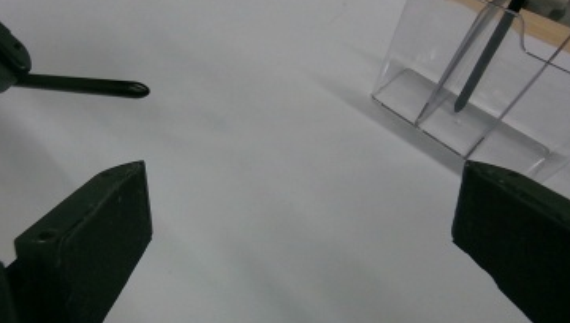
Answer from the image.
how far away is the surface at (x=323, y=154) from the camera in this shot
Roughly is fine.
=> 241 mm
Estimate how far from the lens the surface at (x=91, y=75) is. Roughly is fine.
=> 268 mm
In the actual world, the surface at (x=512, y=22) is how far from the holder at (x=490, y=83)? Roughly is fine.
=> 36 mm
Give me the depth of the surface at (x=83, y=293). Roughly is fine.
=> 62 mm
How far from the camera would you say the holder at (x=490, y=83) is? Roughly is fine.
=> 204 mm
